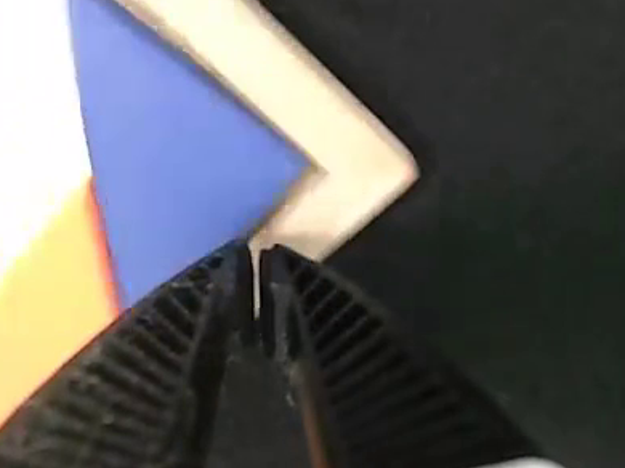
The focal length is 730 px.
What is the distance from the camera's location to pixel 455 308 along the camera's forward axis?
0.14 meters

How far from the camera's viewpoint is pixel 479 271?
0.461 ft

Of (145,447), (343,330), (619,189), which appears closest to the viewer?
(145,447)

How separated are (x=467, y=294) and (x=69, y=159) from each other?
0.256ft

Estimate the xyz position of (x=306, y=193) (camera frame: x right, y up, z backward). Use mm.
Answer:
(-1, 7, -127)

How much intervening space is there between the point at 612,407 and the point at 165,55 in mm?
116

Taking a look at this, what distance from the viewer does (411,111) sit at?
0.12 m

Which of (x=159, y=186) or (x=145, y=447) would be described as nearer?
(x=145, y=447)

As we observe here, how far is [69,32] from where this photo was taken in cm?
11.4

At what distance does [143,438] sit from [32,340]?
0.06m

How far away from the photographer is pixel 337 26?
0.384 feet

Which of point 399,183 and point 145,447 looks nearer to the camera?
point 145,447

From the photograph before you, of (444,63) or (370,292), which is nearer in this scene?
(444,63)

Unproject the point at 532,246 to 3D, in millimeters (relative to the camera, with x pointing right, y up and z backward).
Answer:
(41, -2, -138)

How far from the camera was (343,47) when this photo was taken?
0.389ft

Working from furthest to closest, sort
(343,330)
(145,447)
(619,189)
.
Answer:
(619,189) → (343,330) → (145,447)

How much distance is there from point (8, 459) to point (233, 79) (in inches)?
2.50

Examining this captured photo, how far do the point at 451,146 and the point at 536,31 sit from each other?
0.078 feet

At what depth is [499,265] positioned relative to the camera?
14.0cm

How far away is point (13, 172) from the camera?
0.13 meters

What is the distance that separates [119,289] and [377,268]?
1.90 inches

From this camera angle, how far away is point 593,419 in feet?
0.52

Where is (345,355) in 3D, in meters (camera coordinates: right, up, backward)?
(0.005, -0.017, -0.105)
